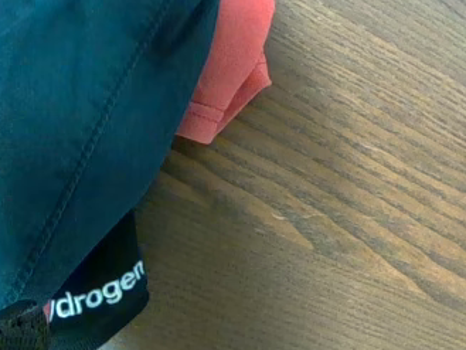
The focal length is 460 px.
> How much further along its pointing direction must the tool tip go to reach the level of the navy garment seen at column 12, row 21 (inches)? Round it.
4 inches
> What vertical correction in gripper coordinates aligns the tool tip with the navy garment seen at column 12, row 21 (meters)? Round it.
up: 0.04 meters
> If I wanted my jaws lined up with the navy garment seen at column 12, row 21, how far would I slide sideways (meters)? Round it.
left: 0.10 meters
